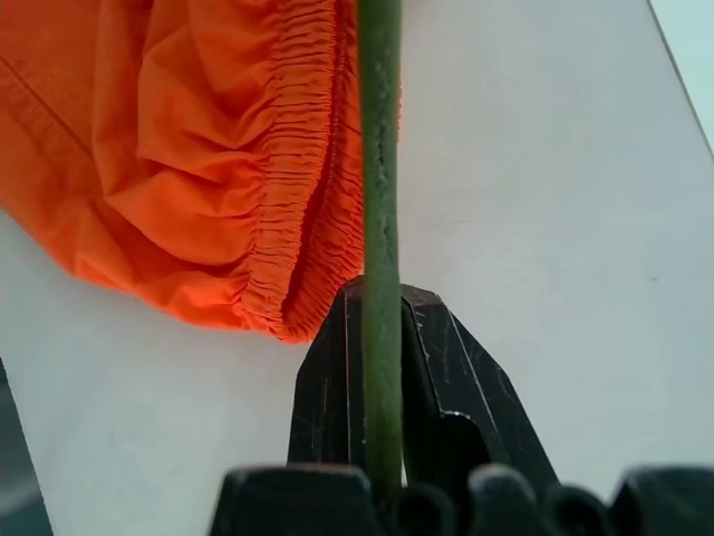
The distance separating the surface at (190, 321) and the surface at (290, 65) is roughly 83 mm.
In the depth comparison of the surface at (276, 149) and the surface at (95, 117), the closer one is the surface at (276, 149).
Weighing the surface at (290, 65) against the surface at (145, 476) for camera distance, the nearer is the surface at (290, 65).
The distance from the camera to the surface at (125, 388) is 176 mm.
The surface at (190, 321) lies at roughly 141 mm from the camera.
